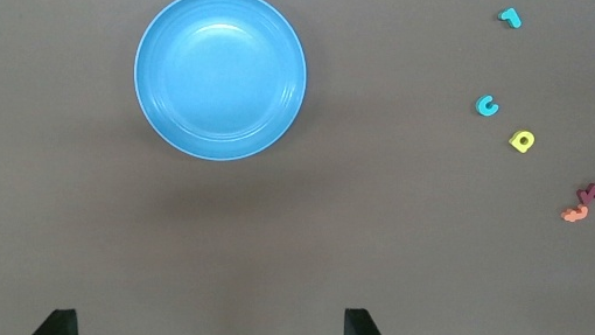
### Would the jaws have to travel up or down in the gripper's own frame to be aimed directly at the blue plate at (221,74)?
Move up.

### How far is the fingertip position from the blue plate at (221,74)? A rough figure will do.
Something like 40 centimetres.

